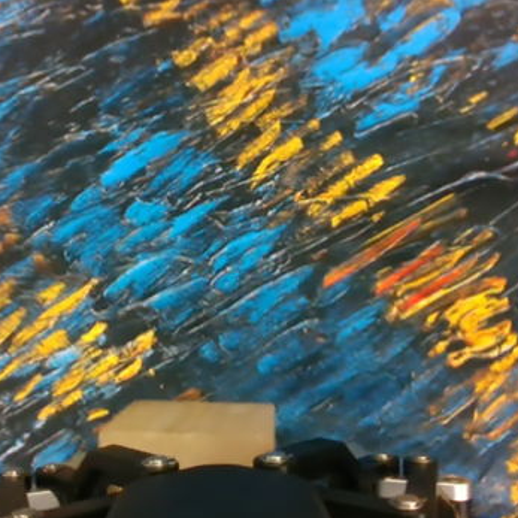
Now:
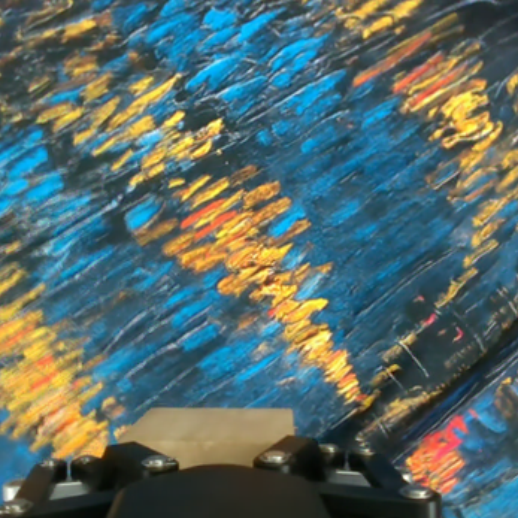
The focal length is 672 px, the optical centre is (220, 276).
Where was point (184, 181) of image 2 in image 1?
[108, 415]
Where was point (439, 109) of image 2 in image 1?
[441, 312]
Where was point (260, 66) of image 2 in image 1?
[198, 267]
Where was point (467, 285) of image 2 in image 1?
out of view
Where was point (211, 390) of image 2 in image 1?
out of view
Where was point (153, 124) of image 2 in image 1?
[66, 344]
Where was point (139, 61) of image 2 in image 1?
[47, 268]
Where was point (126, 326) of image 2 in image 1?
out of view
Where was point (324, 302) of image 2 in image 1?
out of view
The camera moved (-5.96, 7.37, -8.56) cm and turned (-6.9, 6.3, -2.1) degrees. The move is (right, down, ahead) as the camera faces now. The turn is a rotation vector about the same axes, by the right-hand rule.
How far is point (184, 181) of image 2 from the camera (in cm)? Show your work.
In image 1: (108, 415)
Lens distortion: small
With the camera's turn undone = (108, 415) rotated by (6.9, -6.3, 2.1) degrees = (29, 329)
Shift in x = 29 - 184 = -155 px
Pixels from centre = 29 - 220 = -191 px
Depth = (focal length * move right - pixels from centre * move ahead) / shift = (672 * (-5.96) - (-191) * (-8.56)) / (-155) = (-4005.12 - 1634.96) / (-155) = -5640.08 / (-155) = 36.4 cm
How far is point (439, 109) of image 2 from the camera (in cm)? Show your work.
In image 1: (441, 312)
Lens distortion: small
With the camera's turn undone = (441, 312) rotated by (6.9, -6.3, 2.1) degrees = (362, 238)
Shift in y = 238 - 109 = 129 px
Pixels from centre = 238 - 276 = -38 px
Depth = (focal length * move down - pixels from centre * move ahead) / shift = (672 * 7.37 - (-38) * (-8.56)) / 129 = (4952.64 - 325.28) / 129 = 4627.36 / 129 = 35.9 cm
